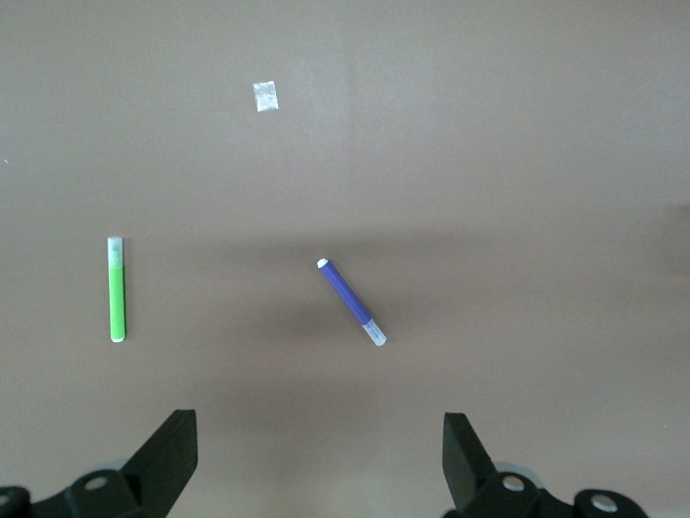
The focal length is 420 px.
the green pen at x=116, y=287 vert. offset from the gripper's centerline, wrist cam ... 3 mm up.
lateral correction for the purple pen at x=353, y=300 ... Right.
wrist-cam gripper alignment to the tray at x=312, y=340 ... Can't see any tray.
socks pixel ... Socks not visible.
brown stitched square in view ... No.
